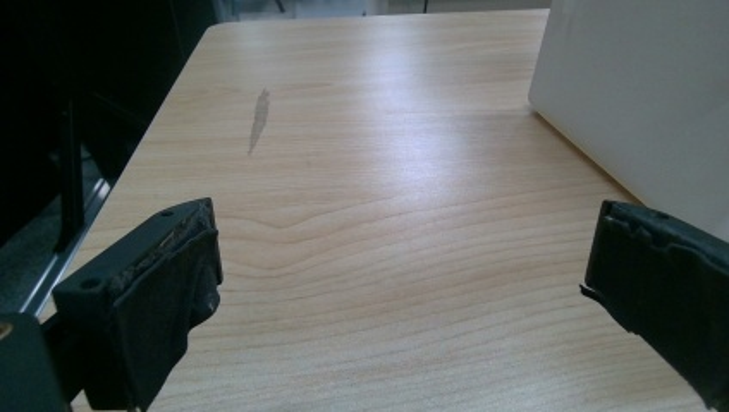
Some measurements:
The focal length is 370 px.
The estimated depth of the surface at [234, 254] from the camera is 16 centimeters.
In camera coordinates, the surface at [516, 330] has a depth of 14 centimeters.
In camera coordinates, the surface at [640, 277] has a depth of 8 centimeters.
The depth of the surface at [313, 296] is 15 centimeters.
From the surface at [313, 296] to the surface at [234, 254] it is 4 centimeters.
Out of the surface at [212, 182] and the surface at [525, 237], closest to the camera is the surface at [525, 237].
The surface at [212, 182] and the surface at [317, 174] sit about 6 centimeters from each other.
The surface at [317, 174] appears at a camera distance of 21 centimeters.
